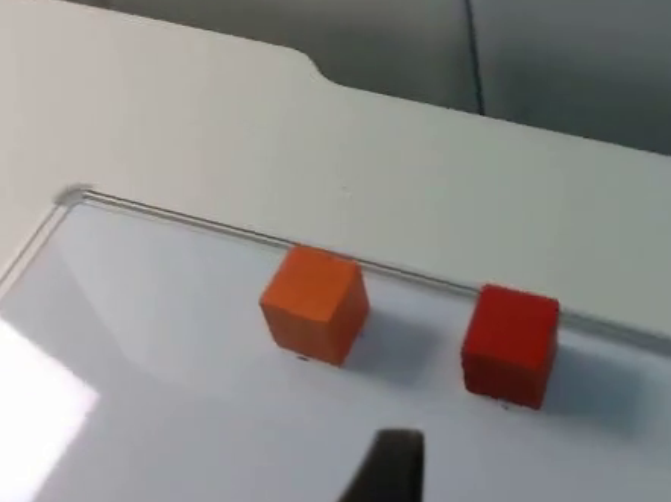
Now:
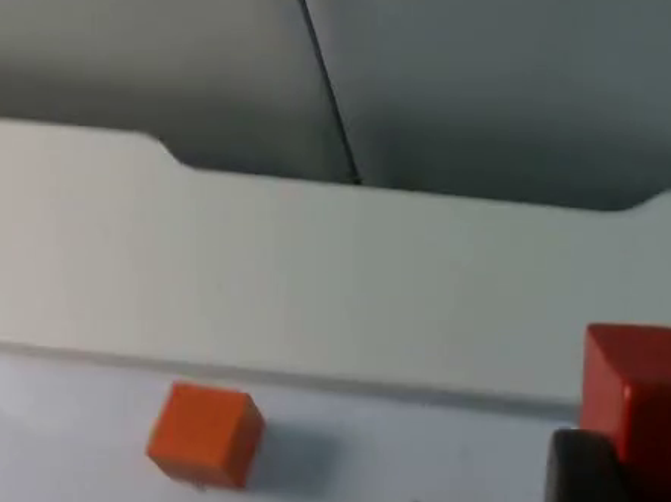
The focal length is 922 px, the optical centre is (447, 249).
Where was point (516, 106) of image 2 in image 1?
[652, 52]
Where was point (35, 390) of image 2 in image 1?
[162, 253]
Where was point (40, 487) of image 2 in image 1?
[152, 334]
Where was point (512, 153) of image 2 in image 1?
[640, 108]
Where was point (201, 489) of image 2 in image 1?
[303, 359]
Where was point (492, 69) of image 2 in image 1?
[634, 5]
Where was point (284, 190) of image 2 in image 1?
[415, 114]
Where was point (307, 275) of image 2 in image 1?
[426, 188]
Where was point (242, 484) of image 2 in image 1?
[341, 361]
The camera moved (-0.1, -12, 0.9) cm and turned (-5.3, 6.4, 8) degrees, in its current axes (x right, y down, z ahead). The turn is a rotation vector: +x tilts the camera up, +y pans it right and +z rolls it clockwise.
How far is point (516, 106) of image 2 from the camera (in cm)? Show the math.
Match in image 1: (652, 52)
Lens distortion: small
With the camera's turn undone = (652, 52) rotated by (5.3, -6.4, -8) degrees = (515, -55)
Parallax in y = -55 - 106 = -161 px
Pixels from centre = -55 - 249 = -304 px
Depth = (focal length · move down - pixels from centre · move ahead) / parallax = (922 · (-12) - (-304) · 0.9) / (-161) = (-11064 - (-273.6)) / (-161) = -10790.4 / (-161) = 67.0 cm
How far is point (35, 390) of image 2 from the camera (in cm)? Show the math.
Match in image 1: (162, 253)
Lens distortion: small
With the camera's turn undone = (162, 253) rotated by (5.3, -6.4, -8) degrees = (42, 215)
Parallax in y = 215 - 390 = -175 px
Pixels from centre = 215 - 249 = -34 px
Depth = (focal length · move down - pixels from centre · move ahead) / parallax = (922 · (-12) - (-34) · 0.9) / (-175) = (-11064 - (-30.6)) / (-175) = -11033.4 / (-175) = 63.0 cm
